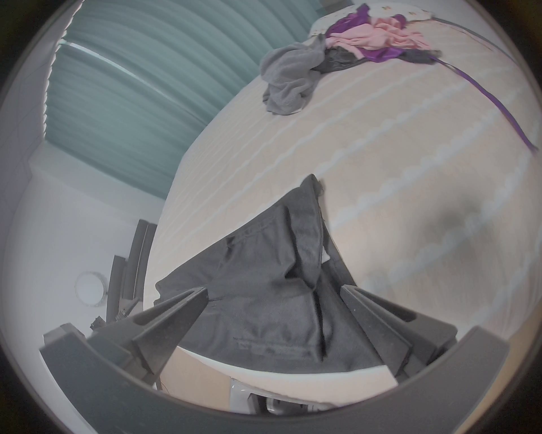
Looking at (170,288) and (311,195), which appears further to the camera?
(170,288)

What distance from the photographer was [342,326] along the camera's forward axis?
101 mm

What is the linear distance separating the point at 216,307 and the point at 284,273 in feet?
0.472

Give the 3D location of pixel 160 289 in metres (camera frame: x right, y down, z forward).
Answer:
(-0.404, 0.265, 0.426)

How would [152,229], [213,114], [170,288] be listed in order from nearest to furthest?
1. [170,288]
2. [213,114]
3. [152,229]

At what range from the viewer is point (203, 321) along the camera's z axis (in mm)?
220

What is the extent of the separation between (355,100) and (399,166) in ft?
0.520

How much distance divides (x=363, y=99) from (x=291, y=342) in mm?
353

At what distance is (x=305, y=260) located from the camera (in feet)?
0.491

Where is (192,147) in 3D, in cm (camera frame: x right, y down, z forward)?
(-69.3, -62.1, 113.5)

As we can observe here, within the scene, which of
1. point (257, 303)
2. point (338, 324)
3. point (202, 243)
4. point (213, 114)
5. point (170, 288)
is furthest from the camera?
point (213, 114)

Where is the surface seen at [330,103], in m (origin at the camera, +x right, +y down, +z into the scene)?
(0.112, -0.214, 0.223)

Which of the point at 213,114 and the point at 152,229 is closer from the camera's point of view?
the point at 213,114

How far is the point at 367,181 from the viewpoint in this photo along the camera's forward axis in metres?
0.144

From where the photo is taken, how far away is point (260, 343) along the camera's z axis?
13.6 centimetres

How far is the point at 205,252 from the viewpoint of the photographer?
300 mm

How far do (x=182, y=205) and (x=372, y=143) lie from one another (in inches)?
26.53

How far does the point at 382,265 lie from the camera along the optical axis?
110 mm

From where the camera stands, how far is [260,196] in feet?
0.816

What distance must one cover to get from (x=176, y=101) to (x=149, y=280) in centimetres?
161.6

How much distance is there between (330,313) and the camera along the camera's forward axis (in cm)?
11.3

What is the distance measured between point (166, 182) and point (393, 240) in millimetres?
2666
